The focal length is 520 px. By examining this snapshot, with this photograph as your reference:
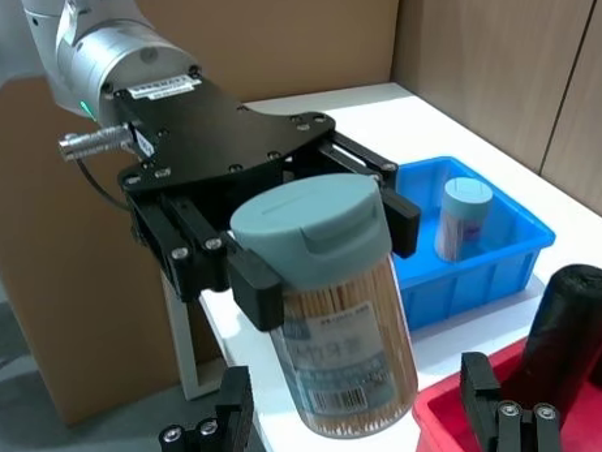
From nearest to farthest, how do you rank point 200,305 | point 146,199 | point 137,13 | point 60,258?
1. point 146,199
2. point 137,13
3. point 60,258
4. point 200,305

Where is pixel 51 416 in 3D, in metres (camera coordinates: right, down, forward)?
(-0.518, 0.397, 1.119)

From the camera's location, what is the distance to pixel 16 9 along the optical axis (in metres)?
0.326

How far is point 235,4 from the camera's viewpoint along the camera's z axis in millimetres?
764

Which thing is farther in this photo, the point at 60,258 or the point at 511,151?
the point at 60,258

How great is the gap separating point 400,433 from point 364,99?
0.628m

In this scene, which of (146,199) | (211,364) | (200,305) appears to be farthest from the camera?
(211,364)

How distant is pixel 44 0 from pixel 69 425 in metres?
1.028

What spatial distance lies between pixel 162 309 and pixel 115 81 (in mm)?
823

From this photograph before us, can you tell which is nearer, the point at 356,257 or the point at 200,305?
the point at 356,257

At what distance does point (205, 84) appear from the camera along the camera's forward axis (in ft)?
0.801

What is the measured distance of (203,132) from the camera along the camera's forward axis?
207 mm

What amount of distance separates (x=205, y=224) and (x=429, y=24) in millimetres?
783

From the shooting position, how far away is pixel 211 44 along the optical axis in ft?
2.582

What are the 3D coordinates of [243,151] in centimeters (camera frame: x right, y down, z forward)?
(-2.1, -2.8, 19.5)

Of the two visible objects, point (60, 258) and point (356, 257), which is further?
point (60, 258)

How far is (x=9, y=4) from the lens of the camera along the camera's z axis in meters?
0.323

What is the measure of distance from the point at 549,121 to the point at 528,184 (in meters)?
0.088

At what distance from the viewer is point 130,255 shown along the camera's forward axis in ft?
2.966

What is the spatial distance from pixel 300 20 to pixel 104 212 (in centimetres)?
43.7

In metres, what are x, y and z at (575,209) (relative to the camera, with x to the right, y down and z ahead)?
(0.356, -0.022, 0.636)

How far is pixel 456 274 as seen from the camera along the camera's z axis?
1.425 feet

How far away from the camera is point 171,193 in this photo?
17.9 centimetres
